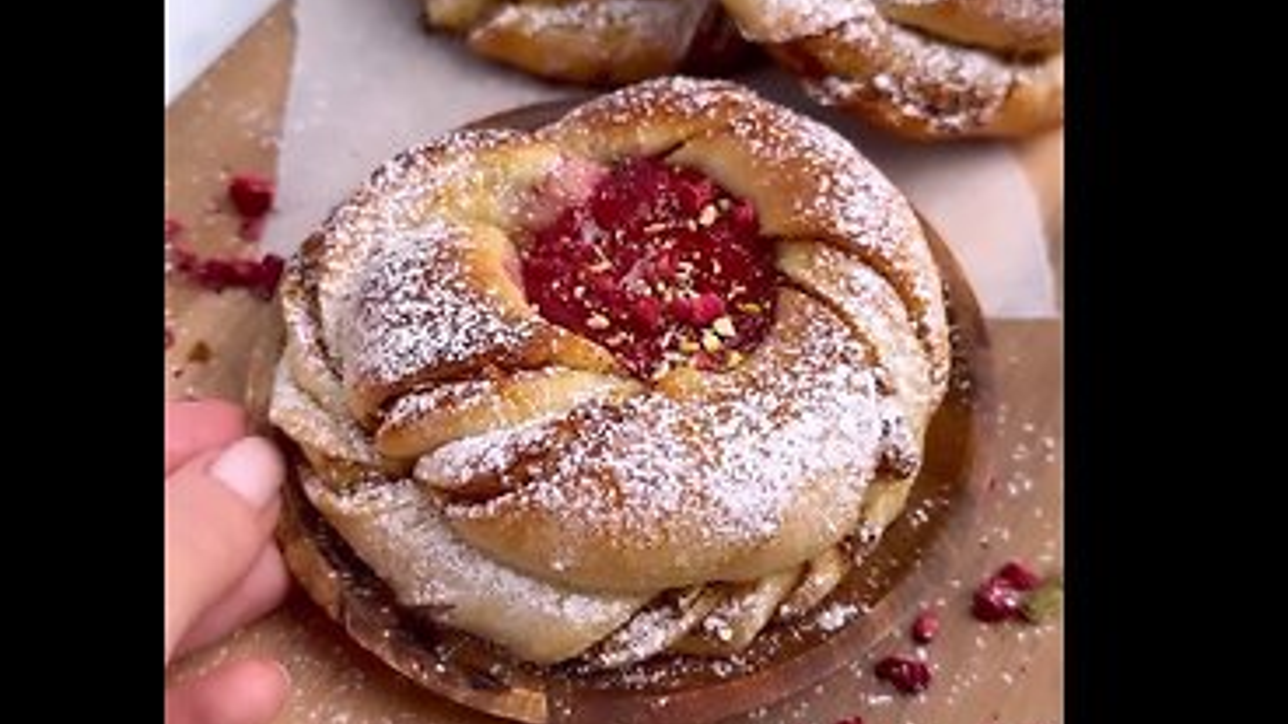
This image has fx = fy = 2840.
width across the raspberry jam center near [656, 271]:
0.04 metres.
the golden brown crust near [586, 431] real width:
0.11 metres.
